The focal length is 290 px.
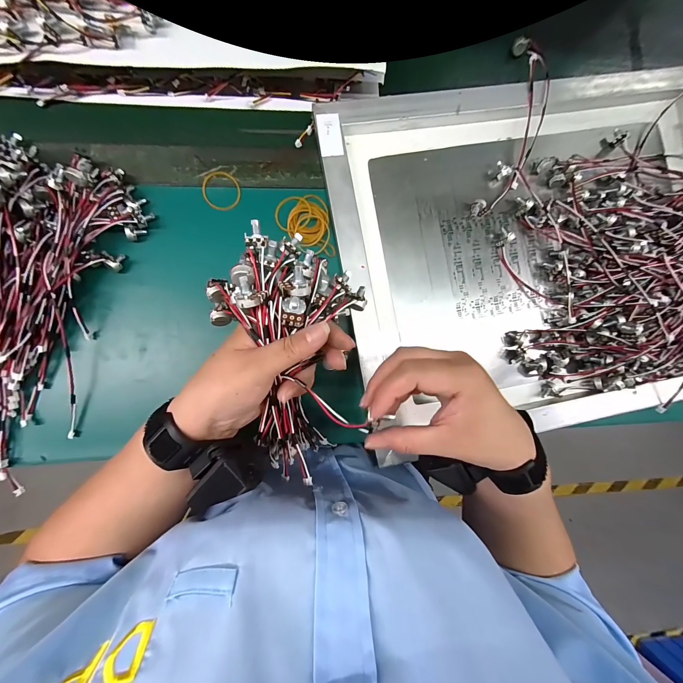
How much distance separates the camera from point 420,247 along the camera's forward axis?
13.92 inches

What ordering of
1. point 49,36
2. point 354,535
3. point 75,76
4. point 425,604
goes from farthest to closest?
point 75,76
point 49,36
point 354,535
point 425,604

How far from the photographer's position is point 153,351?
0.321 m

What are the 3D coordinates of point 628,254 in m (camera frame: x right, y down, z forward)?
(0.338, -0.102, 0.338)

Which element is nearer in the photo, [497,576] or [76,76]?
[497,576]

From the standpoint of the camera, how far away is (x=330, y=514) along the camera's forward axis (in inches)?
7.90

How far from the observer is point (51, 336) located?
29.7cm

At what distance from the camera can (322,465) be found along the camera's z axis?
29.3cm

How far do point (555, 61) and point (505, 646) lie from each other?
2.367ft

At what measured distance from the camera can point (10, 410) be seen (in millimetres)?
298

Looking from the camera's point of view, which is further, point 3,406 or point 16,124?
point 16,124

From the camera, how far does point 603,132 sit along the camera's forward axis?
377 mm

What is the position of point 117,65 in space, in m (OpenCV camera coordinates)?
(-0.232, -0.287, 0.297)

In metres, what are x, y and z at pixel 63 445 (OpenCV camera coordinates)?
(-0.297, 0.111, 0.306)

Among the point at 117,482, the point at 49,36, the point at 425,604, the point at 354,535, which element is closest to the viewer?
the point at 425,604

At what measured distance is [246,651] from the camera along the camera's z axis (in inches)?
5.42

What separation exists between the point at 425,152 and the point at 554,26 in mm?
375

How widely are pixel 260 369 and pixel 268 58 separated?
1.138 feet

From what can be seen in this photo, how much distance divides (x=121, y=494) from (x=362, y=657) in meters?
0.205

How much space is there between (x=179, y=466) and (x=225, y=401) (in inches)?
2.79

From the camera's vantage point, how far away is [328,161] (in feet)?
1.066

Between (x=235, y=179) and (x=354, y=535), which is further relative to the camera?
(x=235, y=179)

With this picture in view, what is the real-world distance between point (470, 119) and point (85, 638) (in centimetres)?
55.4
